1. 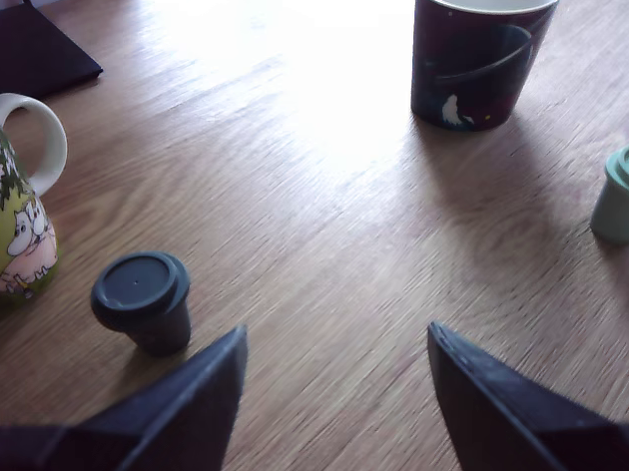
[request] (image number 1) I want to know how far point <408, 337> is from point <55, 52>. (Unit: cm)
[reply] 37.4 centimeters
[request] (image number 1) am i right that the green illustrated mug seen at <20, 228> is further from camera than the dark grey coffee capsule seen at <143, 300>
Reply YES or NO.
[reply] YES
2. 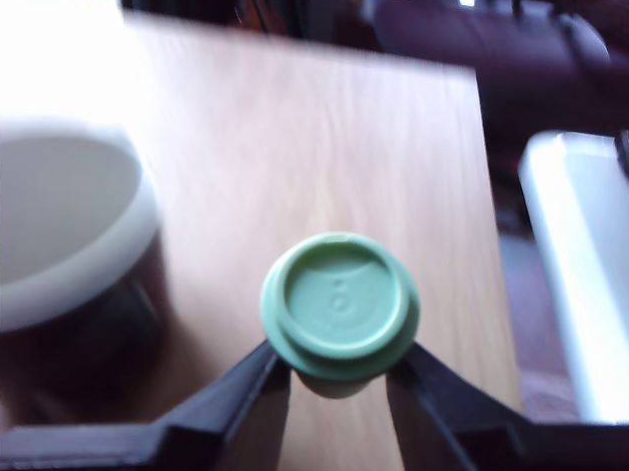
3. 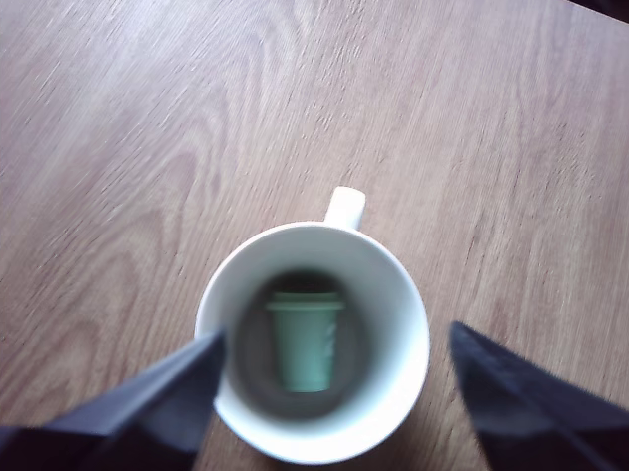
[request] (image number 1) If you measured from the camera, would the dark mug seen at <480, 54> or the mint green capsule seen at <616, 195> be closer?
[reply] the mint green capsule
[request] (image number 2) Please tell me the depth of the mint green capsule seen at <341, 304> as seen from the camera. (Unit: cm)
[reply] 10.0 centimeters
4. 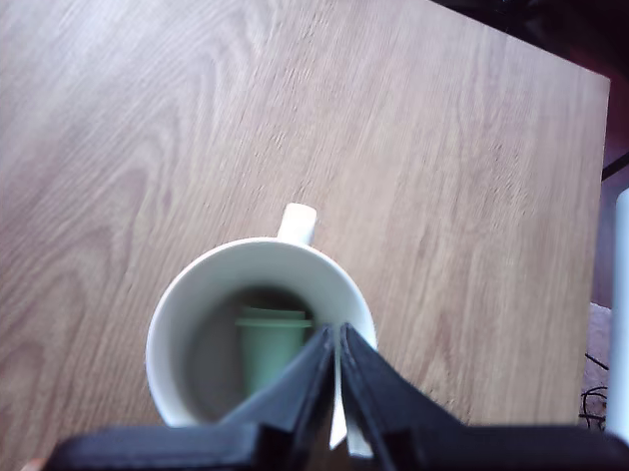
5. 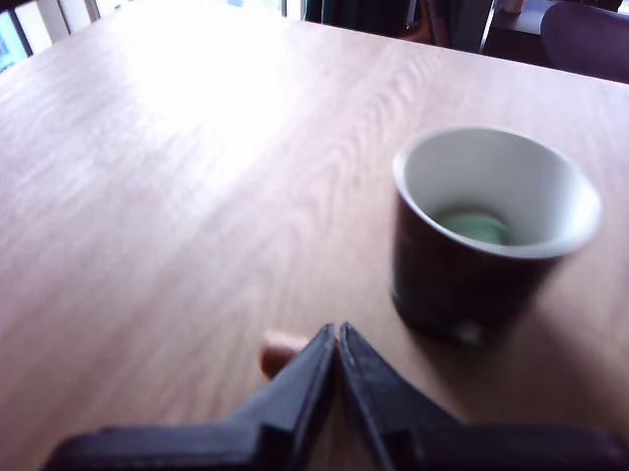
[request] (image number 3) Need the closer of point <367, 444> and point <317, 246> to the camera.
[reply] point <367, 444>
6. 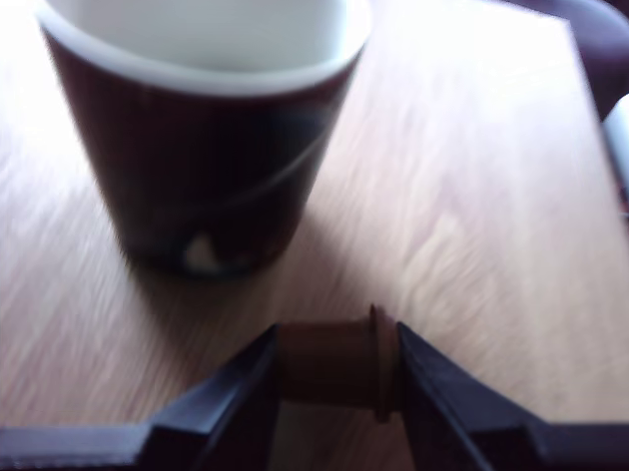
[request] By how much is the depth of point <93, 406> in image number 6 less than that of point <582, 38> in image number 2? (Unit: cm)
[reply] 96.8 centimeters
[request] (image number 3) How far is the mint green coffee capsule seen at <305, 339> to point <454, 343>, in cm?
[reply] 8.5 centimeters
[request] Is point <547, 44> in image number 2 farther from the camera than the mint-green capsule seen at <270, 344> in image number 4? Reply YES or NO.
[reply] YES
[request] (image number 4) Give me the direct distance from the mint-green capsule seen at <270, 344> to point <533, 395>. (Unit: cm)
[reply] 15.9 centimeters
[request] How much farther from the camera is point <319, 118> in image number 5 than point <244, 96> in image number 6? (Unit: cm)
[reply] 26.6 centimeters
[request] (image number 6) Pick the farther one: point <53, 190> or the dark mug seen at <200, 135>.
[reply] point <53, 190>
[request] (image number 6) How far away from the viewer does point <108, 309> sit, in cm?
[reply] 14.2 centimeters
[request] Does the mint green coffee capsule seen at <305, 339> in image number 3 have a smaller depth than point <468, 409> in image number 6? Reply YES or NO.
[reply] NO
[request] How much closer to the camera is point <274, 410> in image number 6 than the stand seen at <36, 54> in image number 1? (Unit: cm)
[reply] 26.4 centimeters
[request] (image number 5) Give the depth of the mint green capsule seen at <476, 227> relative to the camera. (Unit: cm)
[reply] 22.6 centimeters
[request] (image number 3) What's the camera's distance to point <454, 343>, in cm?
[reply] 12.8 centimeters
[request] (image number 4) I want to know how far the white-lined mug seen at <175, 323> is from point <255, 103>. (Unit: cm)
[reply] 16.7 centimeters
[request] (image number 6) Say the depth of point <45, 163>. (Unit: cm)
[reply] 17.4 centimeters
